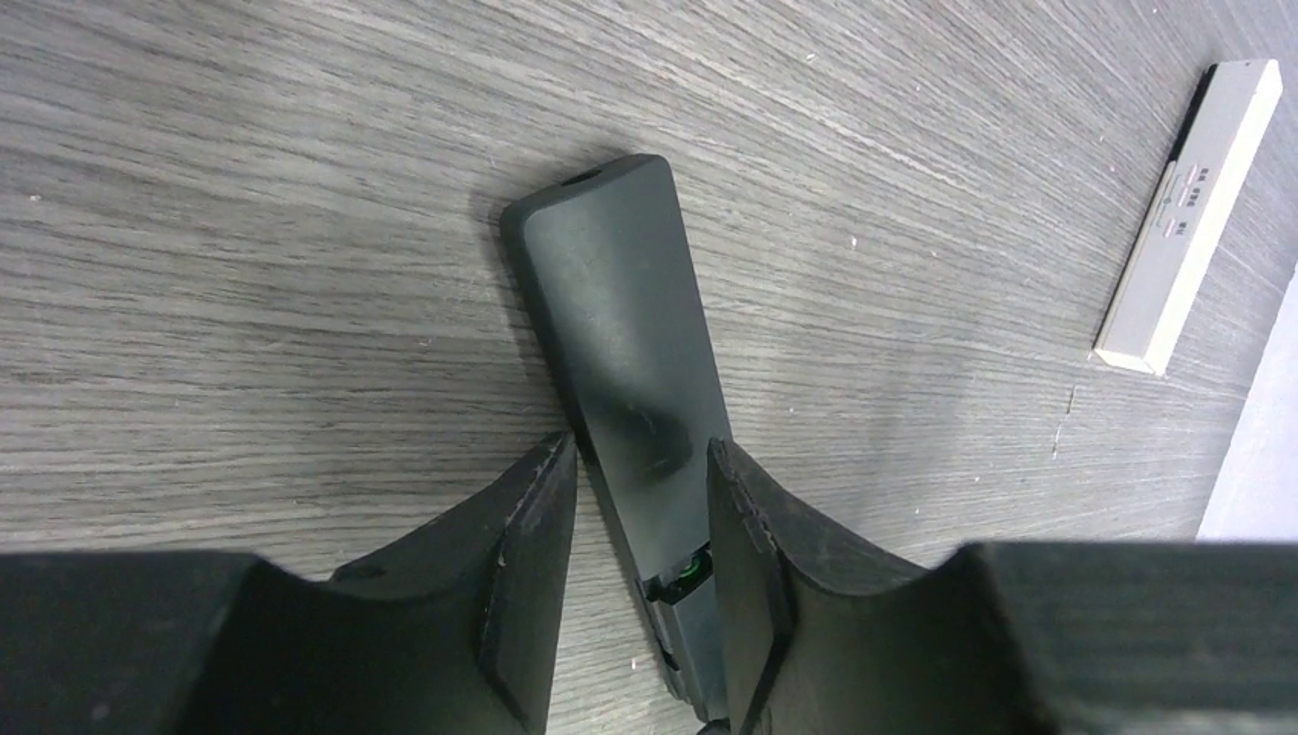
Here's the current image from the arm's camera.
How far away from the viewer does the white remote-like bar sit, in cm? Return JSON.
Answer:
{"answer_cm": 31.0}
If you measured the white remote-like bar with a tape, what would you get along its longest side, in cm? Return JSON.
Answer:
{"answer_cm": 15.4}
